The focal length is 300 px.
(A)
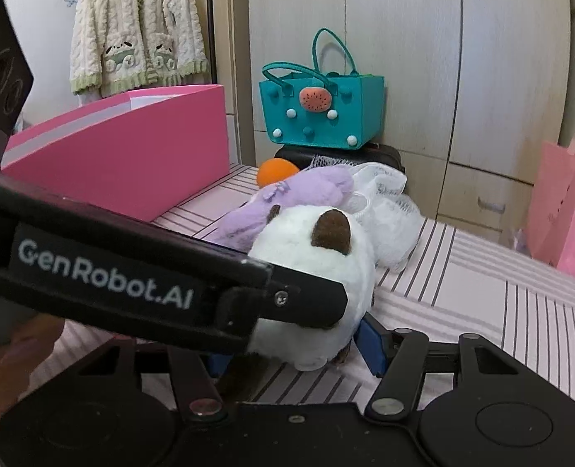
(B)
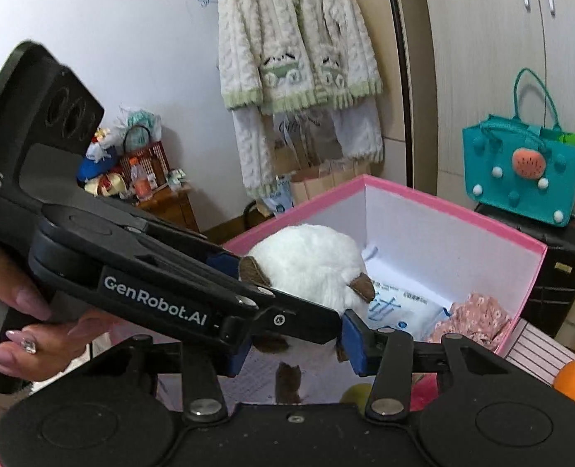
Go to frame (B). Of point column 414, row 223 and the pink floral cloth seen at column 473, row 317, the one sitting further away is point column 414, row 223.
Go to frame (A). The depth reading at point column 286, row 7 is 828mm.
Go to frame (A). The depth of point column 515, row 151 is 724mm.
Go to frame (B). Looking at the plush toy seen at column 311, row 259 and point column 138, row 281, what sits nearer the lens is point column 138, row 281.
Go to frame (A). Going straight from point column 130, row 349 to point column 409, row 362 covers 81mm.
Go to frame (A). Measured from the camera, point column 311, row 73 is 693mm away.
